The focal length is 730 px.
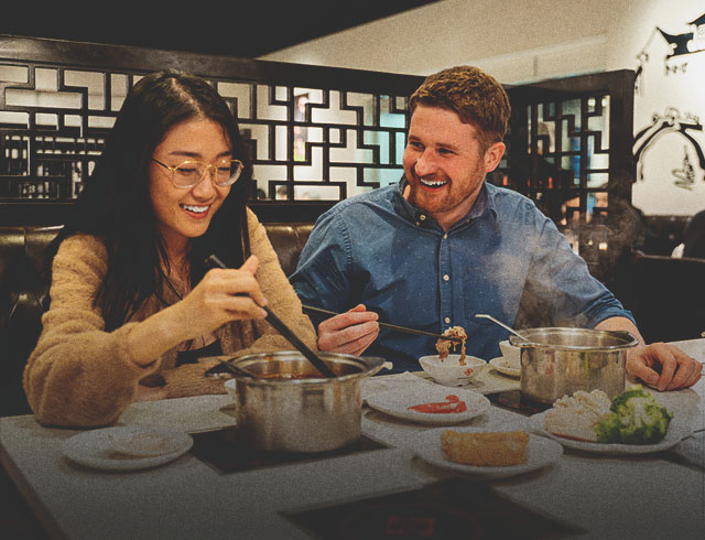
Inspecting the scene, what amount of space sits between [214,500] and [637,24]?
666cm

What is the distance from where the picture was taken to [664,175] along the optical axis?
6496 millimetres

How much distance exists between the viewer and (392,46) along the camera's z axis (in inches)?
366

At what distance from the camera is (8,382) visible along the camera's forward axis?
91.4 inches

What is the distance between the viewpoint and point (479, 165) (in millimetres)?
2402

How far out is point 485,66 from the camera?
26.5ft

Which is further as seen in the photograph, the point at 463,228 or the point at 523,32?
the point at 523,32

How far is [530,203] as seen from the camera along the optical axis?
261 centimetres

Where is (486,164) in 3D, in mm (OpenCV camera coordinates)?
(449, -353, 2449)

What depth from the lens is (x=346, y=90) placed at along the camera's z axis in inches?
136

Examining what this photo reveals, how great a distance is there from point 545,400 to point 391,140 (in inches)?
95.3

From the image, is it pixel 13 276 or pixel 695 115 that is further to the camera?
pixel 695 115

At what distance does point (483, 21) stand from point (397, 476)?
25.0 feet

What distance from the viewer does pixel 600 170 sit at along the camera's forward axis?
417cm

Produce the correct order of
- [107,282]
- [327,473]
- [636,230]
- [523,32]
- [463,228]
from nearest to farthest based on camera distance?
[327,473], [107,282], [463,228], [636,230], [523,32]

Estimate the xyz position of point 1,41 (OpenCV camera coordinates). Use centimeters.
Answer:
(-129, -84, 269)

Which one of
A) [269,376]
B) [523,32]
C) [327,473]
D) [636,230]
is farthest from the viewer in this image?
[523,32]

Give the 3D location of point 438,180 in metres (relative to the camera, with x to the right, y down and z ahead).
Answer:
(0.28, -0.29, 2.33)

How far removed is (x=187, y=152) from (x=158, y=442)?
82cm

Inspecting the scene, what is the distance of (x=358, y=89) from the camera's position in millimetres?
3537

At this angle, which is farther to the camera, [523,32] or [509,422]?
[523,32]

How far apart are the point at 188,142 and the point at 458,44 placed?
7.08 m

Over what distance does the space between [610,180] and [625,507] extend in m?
3.40
